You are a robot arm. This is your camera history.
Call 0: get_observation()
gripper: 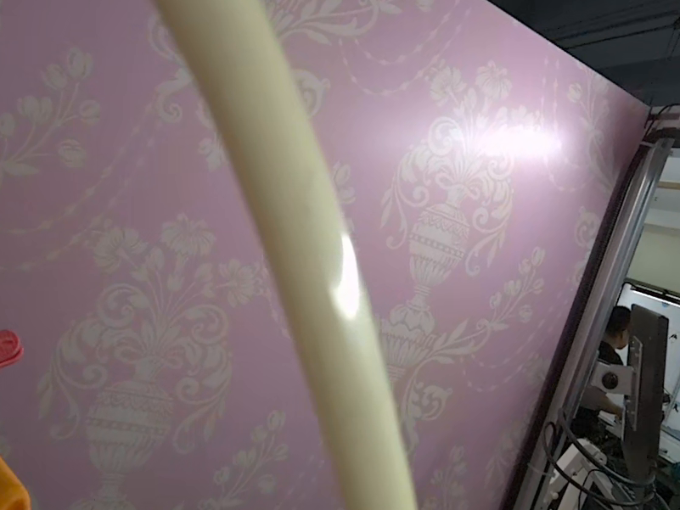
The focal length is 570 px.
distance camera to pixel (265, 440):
675 millimeters.
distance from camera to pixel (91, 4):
560 millimeters.
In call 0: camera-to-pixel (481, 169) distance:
701 millimeters.
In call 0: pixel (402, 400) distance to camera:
722 millimeters.
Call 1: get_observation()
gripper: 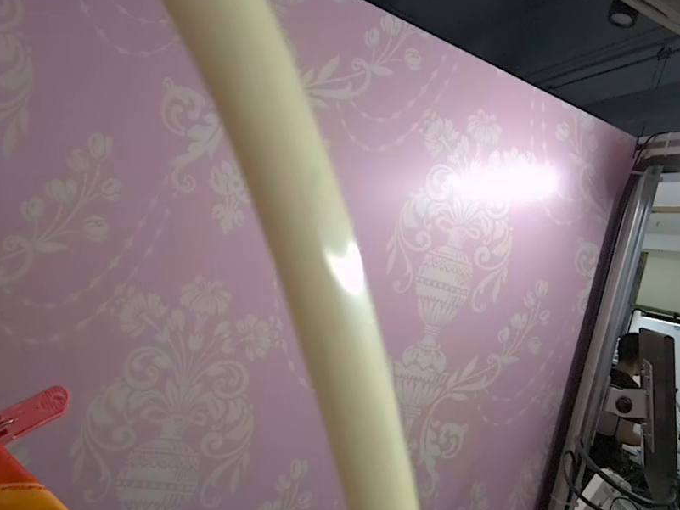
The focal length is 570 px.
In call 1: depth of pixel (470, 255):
731 millimeters.
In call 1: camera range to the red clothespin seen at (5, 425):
300 millimeters.
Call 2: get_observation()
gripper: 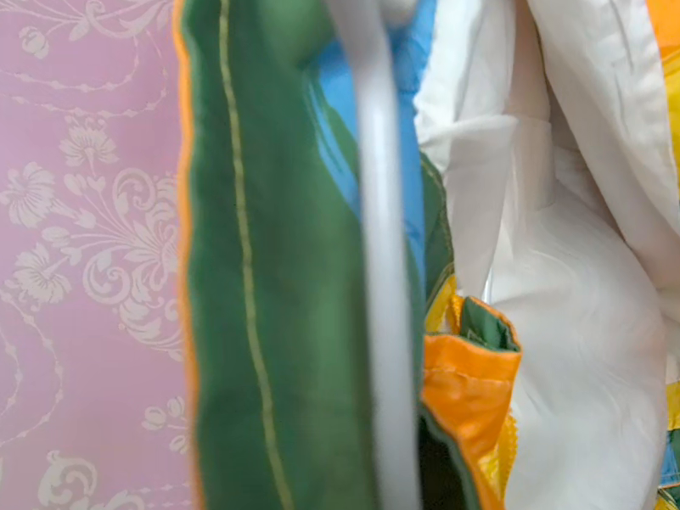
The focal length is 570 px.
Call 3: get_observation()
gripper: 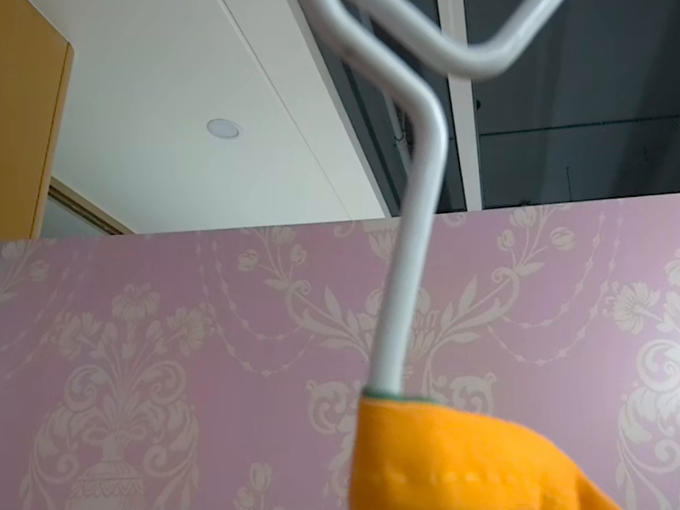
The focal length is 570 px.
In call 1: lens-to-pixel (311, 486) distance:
689 millimeters.
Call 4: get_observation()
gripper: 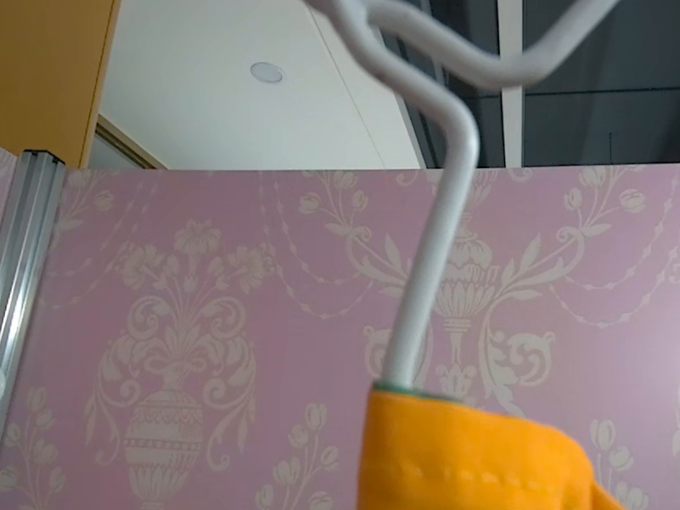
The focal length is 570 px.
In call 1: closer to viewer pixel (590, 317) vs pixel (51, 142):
Pixel (51, 142).
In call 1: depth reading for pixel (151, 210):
620 millimeters.
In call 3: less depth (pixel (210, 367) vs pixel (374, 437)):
Pixel (374, 437).
